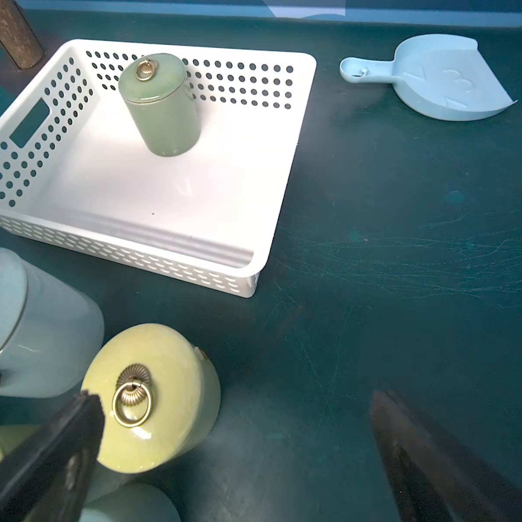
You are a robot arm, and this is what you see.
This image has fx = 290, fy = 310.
### Does the green canister located at <162, 108> span more than 200mm in width? Return a boolean.
false

### Say right or left: which way should the green canister located at <162, 108> move to be centred horizontally in this photo?
right

